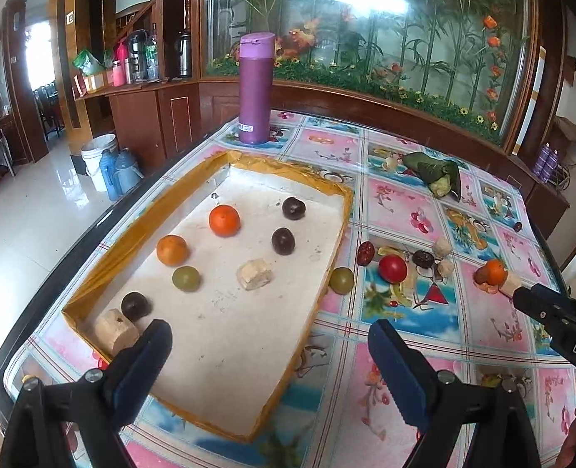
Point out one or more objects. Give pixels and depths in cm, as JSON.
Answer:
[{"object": "purple flask", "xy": [255, 89], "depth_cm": 41.0}, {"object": "green fruit", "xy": [186, 279], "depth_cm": 21.7}]

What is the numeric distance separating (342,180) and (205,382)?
34.8 centimetres

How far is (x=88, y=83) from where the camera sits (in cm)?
113.0

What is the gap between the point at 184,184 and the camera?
27.9 centimetres

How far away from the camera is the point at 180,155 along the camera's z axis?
0.407m

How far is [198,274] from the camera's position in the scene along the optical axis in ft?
0.741

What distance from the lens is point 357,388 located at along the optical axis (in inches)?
6.97

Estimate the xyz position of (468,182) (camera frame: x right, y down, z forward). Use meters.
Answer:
(0.412, -0.122, 0.469)

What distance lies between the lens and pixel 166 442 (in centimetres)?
12.2

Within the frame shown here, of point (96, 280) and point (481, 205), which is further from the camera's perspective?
point (481, 205)

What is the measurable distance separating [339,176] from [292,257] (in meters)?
0.205

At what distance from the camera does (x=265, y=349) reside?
7.67 inches

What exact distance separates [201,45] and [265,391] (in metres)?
1.524

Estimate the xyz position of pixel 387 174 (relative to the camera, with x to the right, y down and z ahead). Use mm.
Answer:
(186, -111, 445)

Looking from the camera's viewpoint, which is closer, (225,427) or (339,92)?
(225,427)

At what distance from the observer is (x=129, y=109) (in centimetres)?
119.7

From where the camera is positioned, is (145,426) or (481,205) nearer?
(145,426)

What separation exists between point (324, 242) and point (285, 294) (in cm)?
8.4
